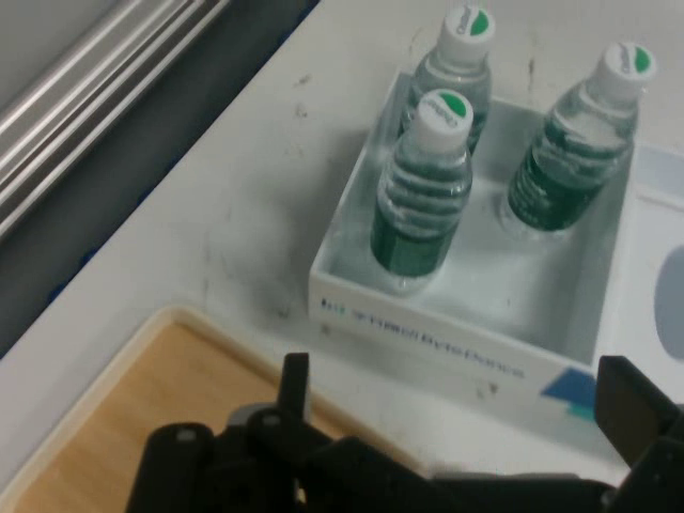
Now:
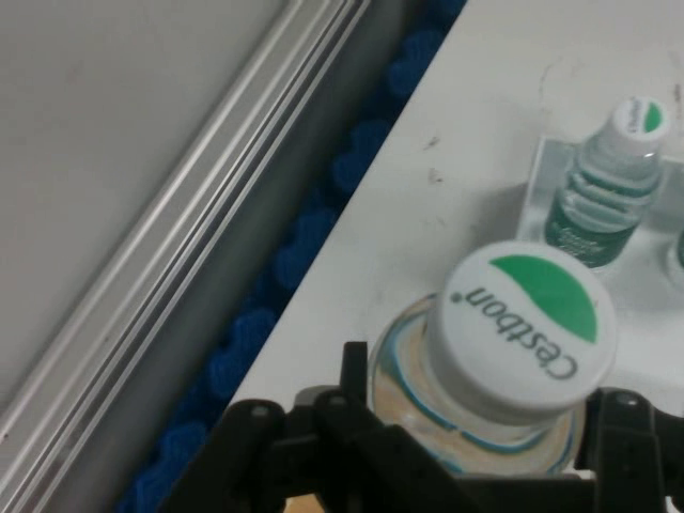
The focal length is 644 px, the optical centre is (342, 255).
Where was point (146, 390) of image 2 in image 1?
out of view
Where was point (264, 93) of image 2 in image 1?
[145, 20]
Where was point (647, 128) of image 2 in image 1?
[473, 32]
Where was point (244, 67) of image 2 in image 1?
out of view
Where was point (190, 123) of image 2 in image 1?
[62, 35]
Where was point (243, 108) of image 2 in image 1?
[121, 31]
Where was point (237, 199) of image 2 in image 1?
[102, 120]
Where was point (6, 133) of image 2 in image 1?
out of view
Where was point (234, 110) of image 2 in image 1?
[111, 32]
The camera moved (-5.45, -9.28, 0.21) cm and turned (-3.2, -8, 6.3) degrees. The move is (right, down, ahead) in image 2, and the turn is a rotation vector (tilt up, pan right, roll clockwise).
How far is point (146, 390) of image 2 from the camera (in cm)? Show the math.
Match in image 1: out of view, so can't triangulate
Depth ≈ 70.3 cm
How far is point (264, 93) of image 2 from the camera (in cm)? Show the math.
Match in image 1: (145, 20)
Lens distortion: small
With the camera's turn undone = (145, 20) rotated by (3.2, 8, -6.3) degrees = (211, 6)
Disparity in y = 6 − 93 = -87 px
Pixels from centre = 6 − 255 = -249 px
Depth = (focal length × move down − pixels from centre × move ahead) ÷ disparity = (644 × (-9.28) − (-249) × 0.21) ÷ (-87) = (-5976.32 − (-52.29)) ÷ (-87) = -5924.03 ÷ (-87) = 68.1 cm
